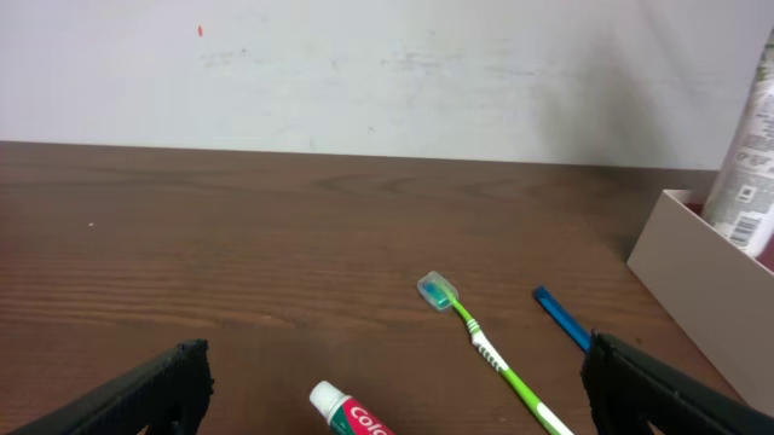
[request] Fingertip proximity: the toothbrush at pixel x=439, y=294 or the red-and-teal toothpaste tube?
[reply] the red-and-teal toothpaste tube
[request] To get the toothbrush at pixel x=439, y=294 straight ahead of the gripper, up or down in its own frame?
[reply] down
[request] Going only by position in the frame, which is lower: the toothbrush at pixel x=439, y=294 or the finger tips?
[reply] the finger tips
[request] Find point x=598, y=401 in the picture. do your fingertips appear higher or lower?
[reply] higher
